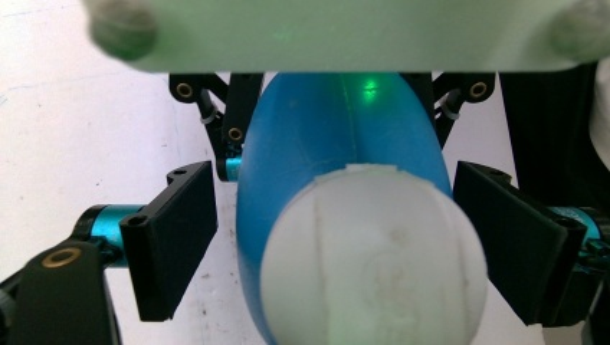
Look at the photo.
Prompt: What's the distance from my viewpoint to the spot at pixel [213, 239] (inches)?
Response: 11.1 inches

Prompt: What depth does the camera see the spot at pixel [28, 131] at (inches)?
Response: 11.5 inches

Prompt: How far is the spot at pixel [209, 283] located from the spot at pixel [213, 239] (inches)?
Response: 1.6 inches

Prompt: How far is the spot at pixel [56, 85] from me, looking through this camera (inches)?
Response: 11.6 inches

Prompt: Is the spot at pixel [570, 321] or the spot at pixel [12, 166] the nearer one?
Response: the spot at pixel [570, 321]

